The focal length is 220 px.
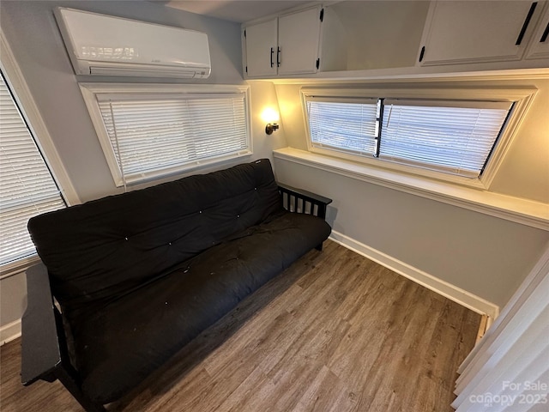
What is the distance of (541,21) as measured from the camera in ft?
2.99

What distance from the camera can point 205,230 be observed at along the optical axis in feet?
6.21

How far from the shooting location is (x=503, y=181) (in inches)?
61.2

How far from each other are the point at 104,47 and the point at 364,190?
2182 millimetres

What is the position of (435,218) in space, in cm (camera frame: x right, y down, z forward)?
(128, 10, 179)

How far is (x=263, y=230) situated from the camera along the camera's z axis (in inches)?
81.3

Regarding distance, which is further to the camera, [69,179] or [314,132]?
[314,132]

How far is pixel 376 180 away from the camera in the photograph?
2.00 meters

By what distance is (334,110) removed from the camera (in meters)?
2.20

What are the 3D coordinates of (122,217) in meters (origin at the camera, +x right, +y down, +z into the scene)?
(-1.04, 0.08, 1.52)

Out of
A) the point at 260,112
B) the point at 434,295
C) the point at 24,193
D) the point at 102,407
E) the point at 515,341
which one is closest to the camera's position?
the point at 515,341

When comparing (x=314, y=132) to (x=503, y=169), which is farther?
(x=314, y=132)

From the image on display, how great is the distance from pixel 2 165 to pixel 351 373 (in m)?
2.39

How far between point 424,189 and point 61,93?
2511mm

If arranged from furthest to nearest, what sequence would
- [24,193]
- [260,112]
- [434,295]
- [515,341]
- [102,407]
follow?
[260,112], [434,295], [24,193], [102,407], [515,341]

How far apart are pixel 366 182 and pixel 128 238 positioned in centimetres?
200

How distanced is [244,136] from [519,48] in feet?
6.53

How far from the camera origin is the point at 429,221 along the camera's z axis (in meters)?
1.83

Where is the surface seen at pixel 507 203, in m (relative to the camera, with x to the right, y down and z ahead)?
(1.55, -0.01, 1.49)

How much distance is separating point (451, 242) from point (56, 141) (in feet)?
9.34

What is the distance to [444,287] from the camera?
1.90 meters

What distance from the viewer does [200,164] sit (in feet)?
6.91

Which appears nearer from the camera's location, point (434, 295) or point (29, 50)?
point (29, 50)
